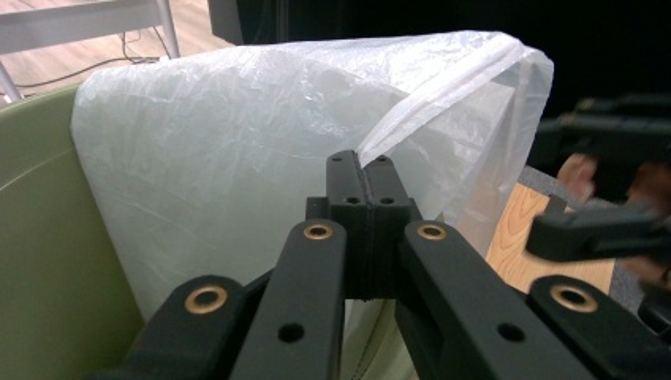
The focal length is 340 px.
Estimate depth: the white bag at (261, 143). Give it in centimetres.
Approximately 15.5 cm.
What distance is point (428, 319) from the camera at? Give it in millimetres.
Depth: 71 mm.
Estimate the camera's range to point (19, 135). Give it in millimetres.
Its depth is about 166 mm.
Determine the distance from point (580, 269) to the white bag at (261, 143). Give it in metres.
~0.386 m
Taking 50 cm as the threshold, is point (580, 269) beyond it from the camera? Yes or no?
No
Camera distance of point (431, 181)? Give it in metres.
Roughly 0.127 m from the viewpoint.
